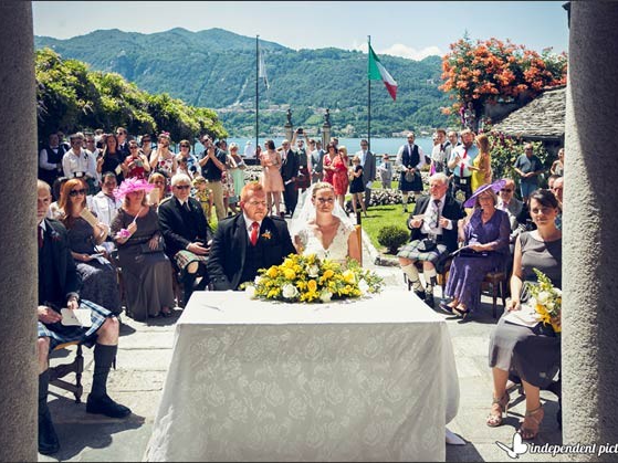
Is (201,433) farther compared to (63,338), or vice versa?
(63,338)

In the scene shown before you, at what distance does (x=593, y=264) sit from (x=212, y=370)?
7.55ft

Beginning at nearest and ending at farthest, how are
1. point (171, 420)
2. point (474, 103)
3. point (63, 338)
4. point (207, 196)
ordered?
point (171, 420)
point (63, 338)
point (207, 196)
point (474, 103)

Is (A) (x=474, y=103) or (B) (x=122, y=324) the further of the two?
(A) (x=474, y=103)

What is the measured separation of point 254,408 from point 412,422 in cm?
98

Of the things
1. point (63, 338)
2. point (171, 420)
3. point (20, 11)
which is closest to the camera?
point (20, 11)

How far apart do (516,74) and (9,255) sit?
2039 cm

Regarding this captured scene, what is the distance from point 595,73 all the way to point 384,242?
956 centimetres

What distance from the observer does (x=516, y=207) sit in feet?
31.9

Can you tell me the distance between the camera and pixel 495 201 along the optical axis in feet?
28.4

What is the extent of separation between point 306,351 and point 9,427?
1851 millimetres

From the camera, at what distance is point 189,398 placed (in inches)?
177

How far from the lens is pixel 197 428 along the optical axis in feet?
14.8

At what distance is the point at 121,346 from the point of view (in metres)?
7.42

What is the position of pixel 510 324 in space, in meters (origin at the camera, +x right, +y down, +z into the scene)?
(1.48, 0.68, 5.47)

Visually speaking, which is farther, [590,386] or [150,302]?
[150,302]

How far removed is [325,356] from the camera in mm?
4559

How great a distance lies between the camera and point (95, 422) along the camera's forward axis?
5399 mm

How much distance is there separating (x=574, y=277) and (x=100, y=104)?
75.6 ft

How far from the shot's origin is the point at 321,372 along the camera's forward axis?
179 inches

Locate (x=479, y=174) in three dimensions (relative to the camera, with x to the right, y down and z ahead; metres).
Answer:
(3.06, -1.03, 13.37)

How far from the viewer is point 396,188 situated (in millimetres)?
26695

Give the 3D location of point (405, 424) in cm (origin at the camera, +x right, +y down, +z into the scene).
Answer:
(59, 119, 458)
